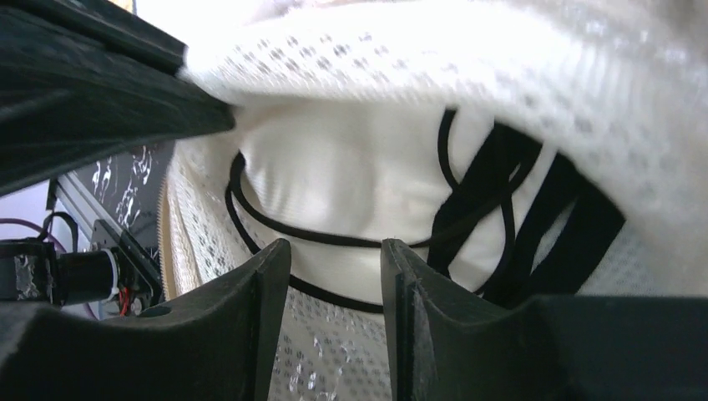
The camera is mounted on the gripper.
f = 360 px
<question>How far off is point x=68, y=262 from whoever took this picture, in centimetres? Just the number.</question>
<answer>40.3</answer>
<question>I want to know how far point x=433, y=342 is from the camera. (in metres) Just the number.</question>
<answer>0.071</answer>
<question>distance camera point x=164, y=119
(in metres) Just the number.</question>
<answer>0.090</answer>
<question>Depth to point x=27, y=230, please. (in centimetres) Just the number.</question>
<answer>60.6</answer>
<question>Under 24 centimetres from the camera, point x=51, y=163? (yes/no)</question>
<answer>yes</answer>
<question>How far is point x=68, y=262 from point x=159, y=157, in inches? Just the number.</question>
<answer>6.2</answer>
